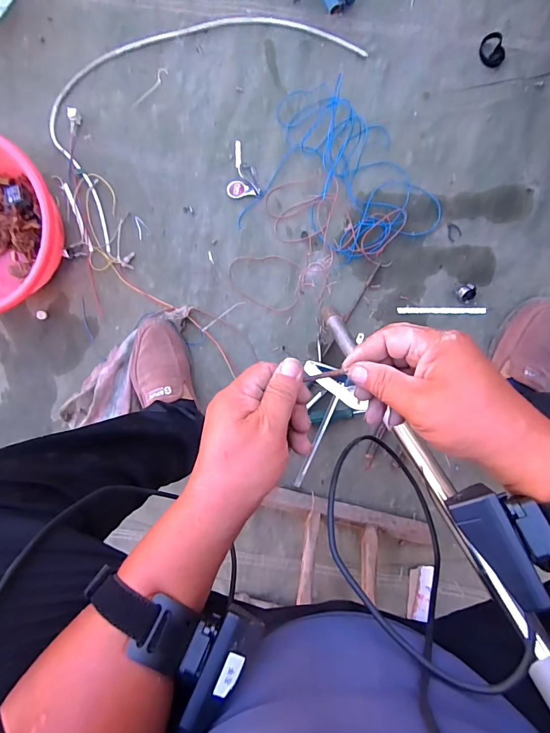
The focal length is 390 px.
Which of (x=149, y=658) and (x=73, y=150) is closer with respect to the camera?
(x=149, y=658)

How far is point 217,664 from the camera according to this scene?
0.845 feet

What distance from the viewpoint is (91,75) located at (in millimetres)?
595

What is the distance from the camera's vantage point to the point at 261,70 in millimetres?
582

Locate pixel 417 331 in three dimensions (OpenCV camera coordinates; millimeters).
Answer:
(101, -25, 275)

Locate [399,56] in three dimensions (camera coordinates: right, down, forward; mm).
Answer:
(182, -454, 572)

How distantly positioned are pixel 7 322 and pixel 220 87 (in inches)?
20.43

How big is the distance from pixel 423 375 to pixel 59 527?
31.1 cm

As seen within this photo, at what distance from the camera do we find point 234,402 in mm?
288

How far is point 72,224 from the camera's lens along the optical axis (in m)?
0.63

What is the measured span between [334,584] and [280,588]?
10.3cm

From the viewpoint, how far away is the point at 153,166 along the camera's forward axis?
2.031ft

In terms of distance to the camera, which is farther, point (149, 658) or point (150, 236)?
point (150, 236)

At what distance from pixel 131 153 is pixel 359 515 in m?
0.69

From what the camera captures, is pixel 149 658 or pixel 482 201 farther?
pixel 482 201

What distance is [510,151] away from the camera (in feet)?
1.90

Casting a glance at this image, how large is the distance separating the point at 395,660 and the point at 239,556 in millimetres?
505

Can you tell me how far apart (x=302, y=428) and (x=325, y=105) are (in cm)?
50.6

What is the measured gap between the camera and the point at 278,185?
24.13 inches

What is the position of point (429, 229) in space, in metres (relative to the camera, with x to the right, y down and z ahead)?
(0.240, -0.213, 0.608)

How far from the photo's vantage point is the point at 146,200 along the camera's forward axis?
62.8 centimetres
